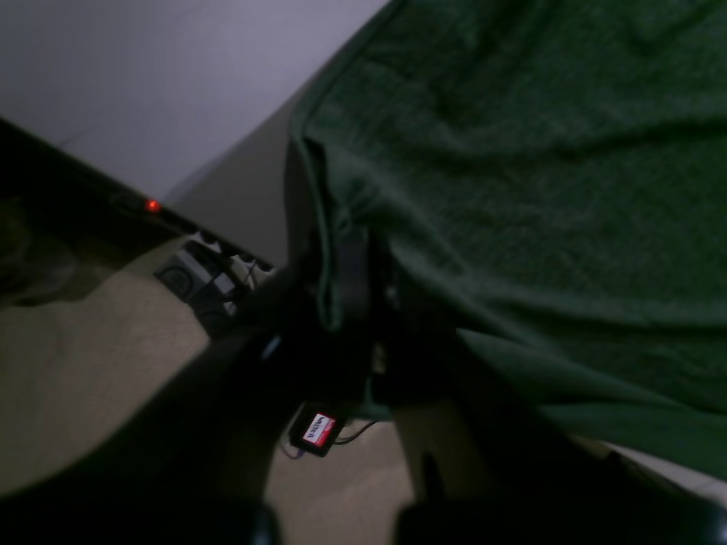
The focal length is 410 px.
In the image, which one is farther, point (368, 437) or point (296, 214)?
point (368, 437)

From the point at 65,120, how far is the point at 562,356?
0.765 feet

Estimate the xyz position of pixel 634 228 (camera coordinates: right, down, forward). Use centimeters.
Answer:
(12.3, -2.0, 19.3)

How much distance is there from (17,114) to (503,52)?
182 mm

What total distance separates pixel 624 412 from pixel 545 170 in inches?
5.24

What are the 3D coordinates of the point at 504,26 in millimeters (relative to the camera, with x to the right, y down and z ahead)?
(53, -94, 160)

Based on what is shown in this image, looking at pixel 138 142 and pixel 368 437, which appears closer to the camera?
pixel 138 142

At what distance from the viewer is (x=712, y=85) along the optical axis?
0.194m

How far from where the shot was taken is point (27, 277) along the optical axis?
2.593 feet

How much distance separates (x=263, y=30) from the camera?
157mm

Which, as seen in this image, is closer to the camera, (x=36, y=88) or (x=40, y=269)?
(x=36, y=88)

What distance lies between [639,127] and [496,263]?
0.083 metres

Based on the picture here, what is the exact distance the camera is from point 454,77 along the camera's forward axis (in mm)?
156

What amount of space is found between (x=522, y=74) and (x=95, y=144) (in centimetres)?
16.6

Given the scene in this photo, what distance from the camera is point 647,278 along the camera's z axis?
0.202 metres

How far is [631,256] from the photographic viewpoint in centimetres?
19.6

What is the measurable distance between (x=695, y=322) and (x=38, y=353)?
1.108 metres

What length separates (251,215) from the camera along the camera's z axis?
0.170m

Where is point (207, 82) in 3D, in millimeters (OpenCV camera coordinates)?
(-60, -73, 157)

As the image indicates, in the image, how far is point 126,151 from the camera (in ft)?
0.507

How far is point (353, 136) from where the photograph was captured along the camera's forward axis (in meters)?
0.151
